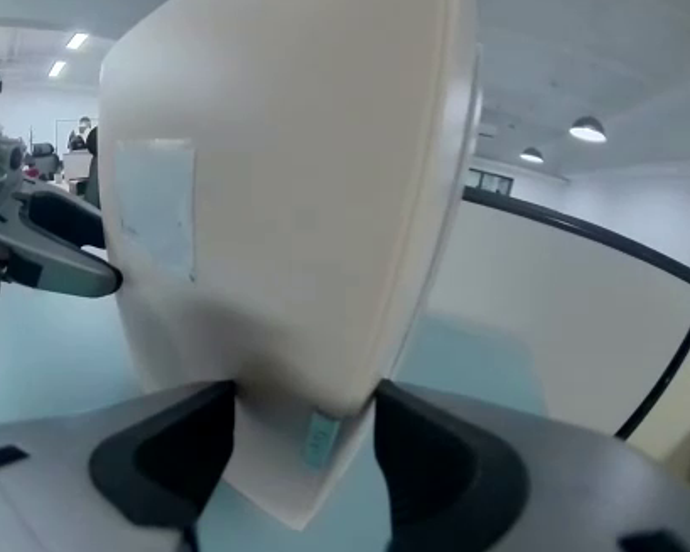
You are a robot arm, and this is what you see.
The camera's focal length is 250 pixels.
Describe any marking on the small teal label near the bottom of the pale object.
The small teal label has faint, light-coloured writing on it.
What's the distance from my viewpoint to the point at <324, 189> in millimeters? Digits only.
66
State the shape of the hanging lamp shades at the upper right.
Dome-shaped
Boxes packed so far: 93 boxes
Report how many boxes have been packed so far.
93 boxes
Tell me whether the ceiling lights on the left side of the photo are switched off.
No, the ceiling lights on the left are on.
